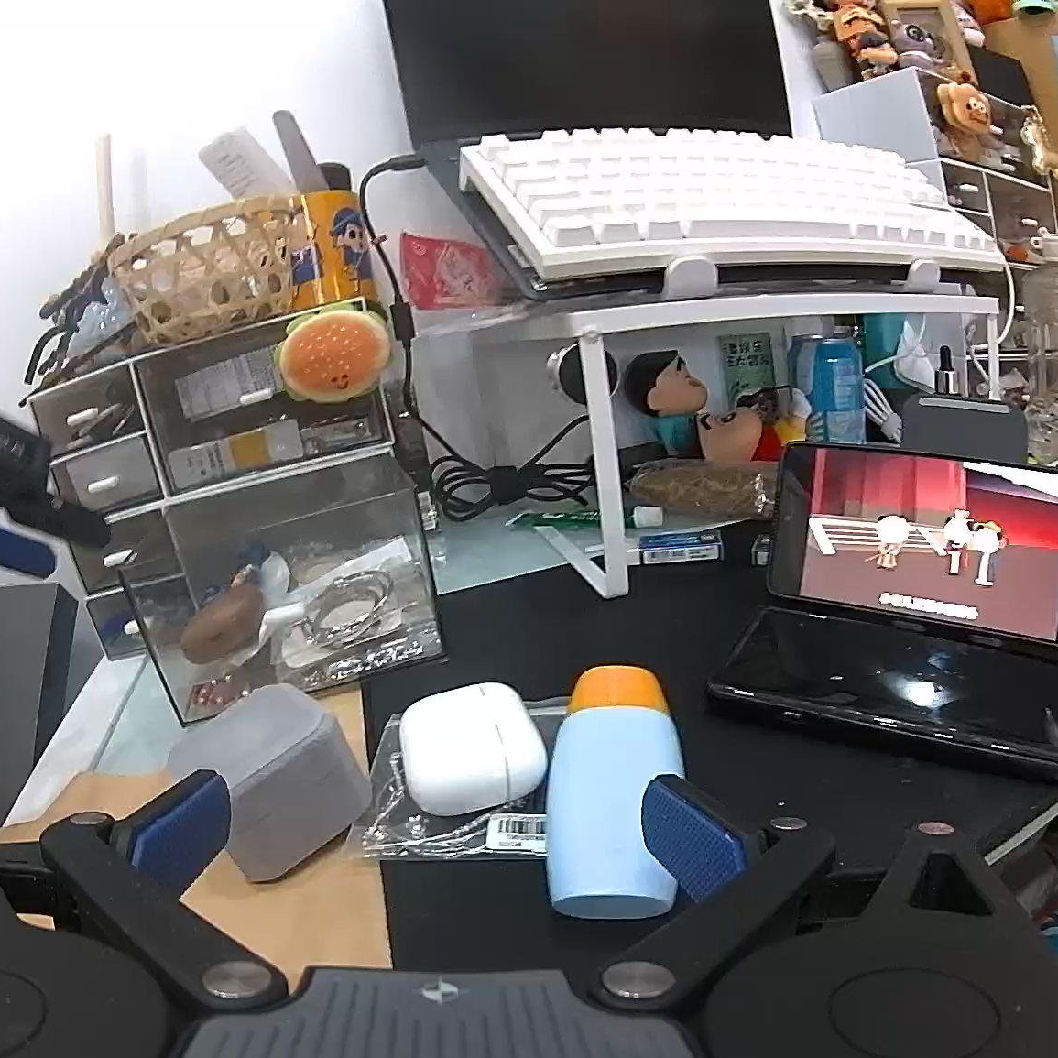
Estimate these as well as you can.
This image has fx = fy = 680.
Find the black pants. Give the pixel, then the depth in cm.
no black pants in view
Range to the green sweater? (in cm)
not in this picture
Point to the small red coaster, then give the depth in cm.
can't see any small red coaster
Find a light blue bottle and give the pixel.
(610, 796)
